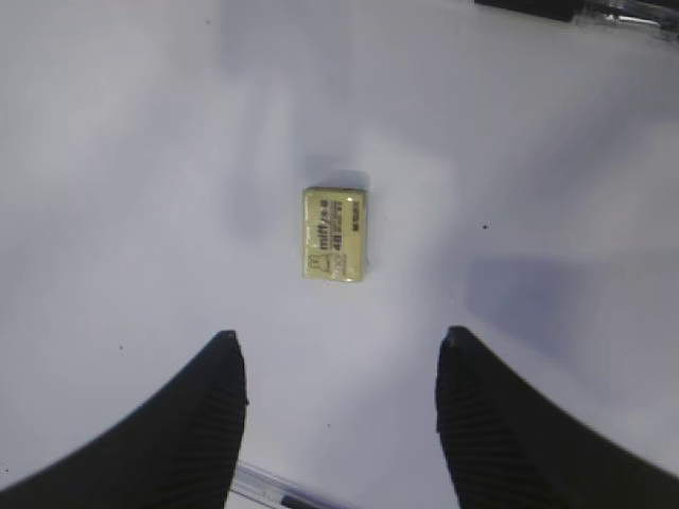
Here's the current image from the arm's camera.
Tell me the distance from the viewpoint to the surface at [302, 325].
A) 8.0 inches
B) 3.8 inches
A)
the surface at [484, 429] or the surface at [347, 93] nearer to camera
A) the surface at [484, 429]
B) the surface at [347, 93]
A)
How far from the camera would you say the surface at [21, 444] is?
A) 4.7 inches
B) 9.8 inches
B)
Taking depth into account, what's the distance between the surface at [347, 93] and the surface at [302, 325]?
A) 4.9 inches
B) 3.5 inches
B)
